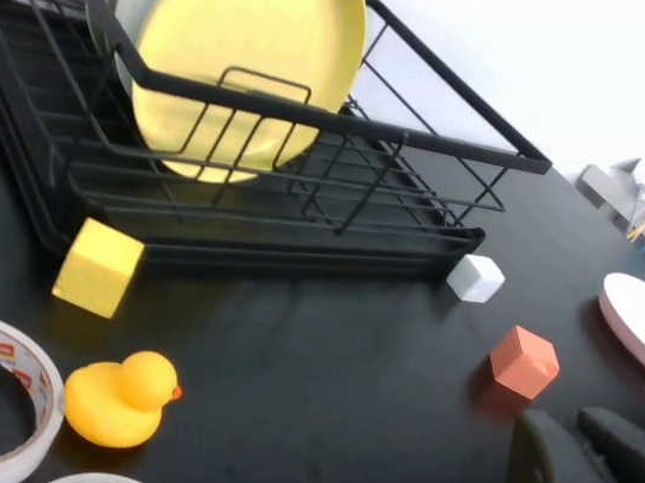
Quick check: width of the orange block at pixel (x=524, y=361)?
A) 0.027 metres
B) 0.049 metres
B
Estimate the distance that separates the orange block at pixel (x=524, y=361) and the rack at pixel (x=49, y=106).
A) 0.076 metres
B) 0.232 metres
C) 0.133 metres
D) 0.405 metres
D
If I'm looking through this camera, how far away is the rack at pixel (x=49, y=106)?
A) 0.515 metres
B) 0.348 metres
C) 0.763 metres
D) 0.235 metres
A
